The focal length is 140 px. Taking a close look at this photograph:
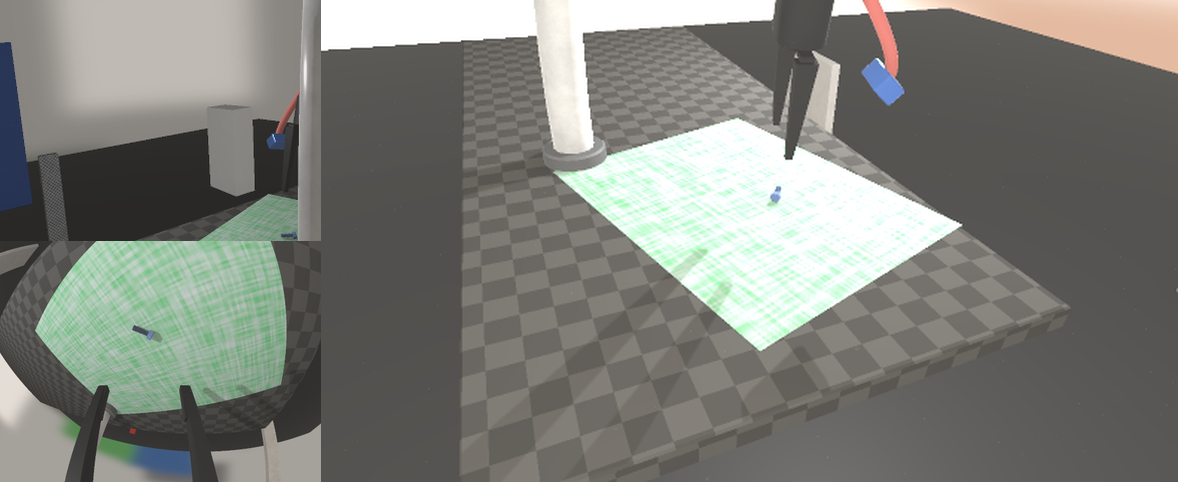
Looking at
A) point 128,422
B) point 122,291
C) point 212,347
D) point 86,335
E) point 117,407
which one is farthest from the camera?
point 128,422

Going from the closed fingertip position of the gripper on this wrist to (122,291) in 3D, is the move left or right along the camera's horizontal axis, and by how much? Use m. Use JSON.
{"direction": "left", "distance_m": 0.033}

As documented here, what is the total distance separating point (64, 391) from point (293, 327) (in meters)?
0.62

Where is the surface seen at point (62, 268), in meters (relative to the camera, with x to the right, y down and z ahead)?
(-0.145, -0.137, 0.131)

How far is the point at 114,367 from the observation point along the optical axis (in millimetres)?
248

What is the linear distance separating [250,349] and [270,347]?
0.117ft

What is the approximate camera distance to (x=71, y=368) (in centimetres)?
28.6

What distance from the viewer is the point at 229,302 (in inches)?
5.33

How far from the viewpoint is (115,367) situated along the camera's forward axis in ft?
0.81

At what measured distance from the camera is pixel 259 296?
0.390 feet

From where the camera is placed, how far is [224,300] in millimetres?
136

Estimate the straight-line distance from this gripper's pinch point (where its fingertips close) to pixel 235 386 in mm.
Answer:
189

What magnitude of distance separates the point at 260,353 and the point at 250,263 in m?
0.13

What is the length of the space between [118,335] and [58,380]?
32.3cm

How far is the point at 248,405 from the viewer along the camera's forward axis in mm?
256

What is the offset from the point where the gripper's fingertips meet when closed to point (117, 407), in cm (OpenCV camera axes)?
(-11.1, 11.0, 25.0)

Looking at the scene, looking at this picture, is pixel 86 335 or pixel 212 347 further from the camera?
pixel 86 335

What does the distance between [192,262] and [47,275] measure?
223mm

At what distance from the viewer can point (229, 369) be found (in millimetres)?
201

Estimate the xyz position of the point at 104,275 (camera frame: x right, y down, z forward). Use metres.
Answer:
(-0.070, -0.108, 0.138)

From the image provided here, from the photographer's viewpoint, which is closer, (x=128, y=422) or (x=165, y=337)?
(x=165, y=337)

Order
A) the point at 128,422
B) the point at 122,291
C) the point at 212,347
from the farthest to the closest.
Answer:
the point at 128,422
the point at 212,347
the point at 122,291

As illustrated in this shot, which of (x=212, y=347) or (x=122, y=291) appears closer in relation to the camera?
(x=122, y=291)

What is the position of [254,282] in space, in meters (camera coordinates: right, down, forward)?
(0.107, -0.089, 0.111)

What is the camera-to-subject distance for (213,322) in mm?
157

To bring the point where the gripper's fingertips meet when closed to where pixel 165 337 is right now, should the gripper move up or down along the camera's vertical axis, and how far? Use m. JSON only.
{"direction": "up", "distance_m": 0.056}

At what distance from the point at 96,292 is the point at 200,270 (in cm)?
13.4
